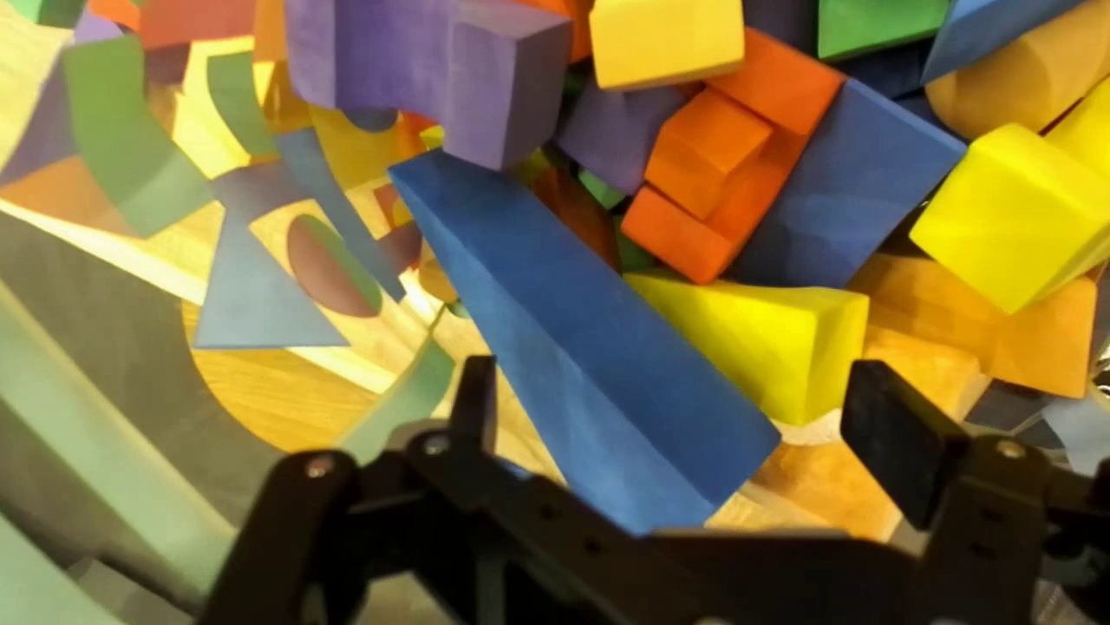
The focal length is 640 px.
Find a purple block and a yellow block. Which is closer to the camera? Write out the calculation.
Purple block: pixel (607, 133), depth ≈ 20.6 cm
Yellow block: pixel (669, 42), depth ≈ 15.8 cm
Compare the depths: 15.8 < 20.6
Answer: yellow block
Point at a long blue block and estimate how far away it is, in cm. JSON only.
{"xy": [984, 33], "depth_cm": 16.1}
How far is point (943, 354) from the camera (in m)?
0.199
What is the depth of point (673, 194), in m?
0.201
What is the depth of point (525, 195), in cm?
21.7
